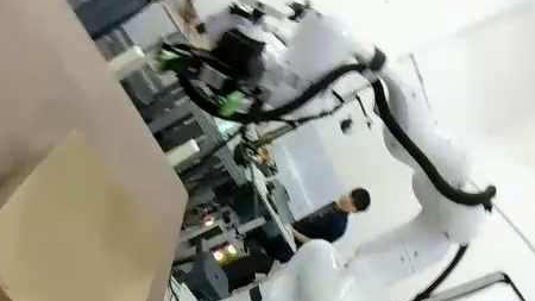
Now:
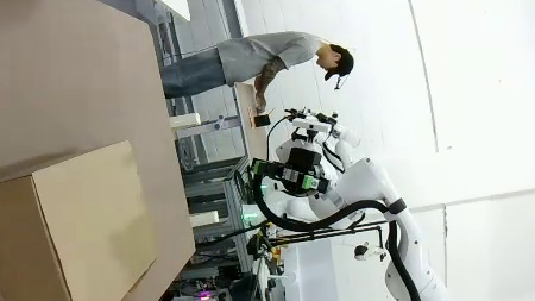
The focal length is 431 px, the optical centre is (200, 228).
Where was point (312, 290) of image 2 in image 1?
[311, 179]
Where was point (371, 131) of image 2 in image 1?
[316, 3]
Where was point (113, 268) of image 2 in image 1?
[114, 285]
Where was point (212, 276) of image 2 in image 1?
[209, 199]
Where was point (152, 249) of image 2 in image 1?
[148, 233]
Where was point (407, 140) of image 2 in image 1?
[355, 2]
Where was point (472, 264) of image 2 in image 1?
[457, 106]
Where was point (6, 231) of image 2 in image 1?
out of view
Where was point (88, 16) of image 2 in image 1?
out of view
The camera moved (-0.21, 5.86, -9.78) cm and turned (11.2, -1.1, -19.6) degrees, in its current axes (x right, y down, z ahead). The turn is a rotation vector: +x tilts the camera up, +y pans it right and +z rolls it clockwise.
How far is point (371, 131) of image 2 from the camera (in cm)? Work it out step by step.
Match in image 1: (316, 3)
Lens distortion: too large to triangulate
Depth by eye ≈ 364.8 cm
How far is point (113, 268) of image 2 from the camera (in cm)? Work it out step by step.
Match in image 1: (114, 285)
Lens distortion: small
Corrected for the turn = (114, 285) rotated by (-11.2, 1.1, 19.6) degrees = (90, 339)
Shift in y = 339 - 268 = 71 px
Pixels from centre = 339 - 228 = 111 px
Depth = (focal length × move down - pixels from centre × move ahead) / shift = (431 × 5.86 - 111 × (-9.78)) / 71 = (2525.66 - (-1085.58)) / 71 = 3611.24 / 71 = 50.9 cm
